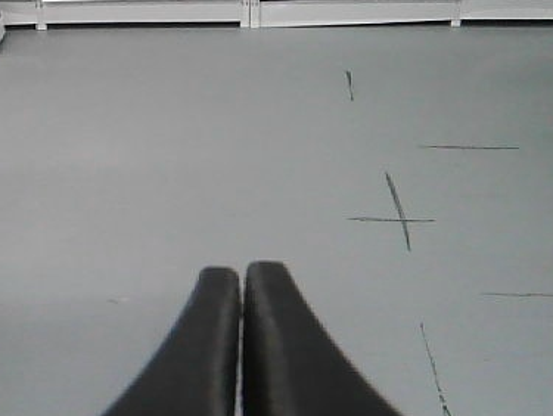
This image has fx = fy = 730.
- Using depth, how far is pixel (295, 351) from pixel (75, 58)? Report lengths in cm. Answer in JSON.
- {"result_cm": 293.8}
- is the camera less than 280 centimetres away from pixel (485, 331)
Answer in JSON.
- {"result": true}
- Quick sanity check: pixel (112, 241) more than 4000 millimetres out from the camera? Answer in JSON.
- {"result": false}
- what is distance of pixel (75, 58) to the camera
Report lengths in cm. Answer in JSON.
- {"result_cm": 284.8}
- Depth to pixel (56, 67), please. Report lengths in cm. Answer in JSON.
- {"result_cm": 274.8}
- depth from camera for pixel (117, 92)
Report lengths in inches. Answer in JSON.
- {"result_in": 100.4}
